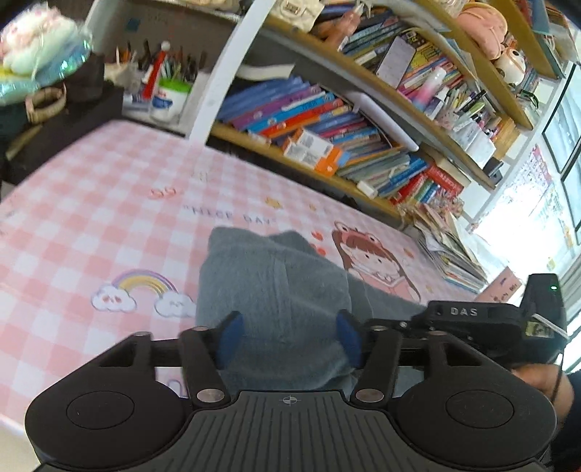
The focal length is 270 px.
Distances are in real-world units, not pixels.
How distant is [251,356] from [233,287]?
59mm

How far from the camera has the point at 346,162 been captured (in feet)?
2.317

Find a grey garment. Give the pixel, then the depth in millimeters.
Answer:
(276, 287), 219 millimeters

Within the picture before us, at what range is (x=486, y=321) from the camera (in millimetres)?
155

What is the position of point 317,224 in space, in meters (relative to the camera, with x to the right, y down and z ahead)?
(0.050, -0.050, 0.519)

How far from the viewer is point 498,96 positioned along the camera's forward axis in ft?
1.960

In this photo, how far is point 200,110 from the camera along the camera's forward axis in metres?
0.499

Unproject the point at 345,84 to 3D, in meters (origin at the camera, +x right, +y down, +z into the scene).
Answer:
(0.149, -0.453, 0.629)

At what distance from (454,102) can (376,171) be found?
33.2 cm

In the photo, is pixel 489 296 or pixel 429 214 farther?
pixel 429 214

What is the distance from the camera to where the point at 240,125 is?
0.614 meters

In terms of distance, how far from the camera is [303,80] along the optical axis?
625 mm

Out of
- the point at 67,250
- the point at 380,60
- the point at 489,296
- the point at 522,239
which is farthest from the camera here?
the point at 522,239

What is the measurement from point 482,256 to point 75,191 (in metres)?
1.576

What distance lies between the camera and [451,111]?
59.7 centimetres

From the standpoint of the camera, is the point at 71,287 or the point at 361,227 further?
the point at 361,227

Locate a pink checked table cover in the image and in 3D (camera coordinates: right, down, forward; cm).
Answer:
[91, 225], at (-22.2, -2.8, 24.0)

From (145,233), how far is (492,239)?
5.898 feet

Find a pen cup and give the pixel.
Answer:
(169,94)

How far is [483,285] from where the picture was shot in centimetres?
74.0
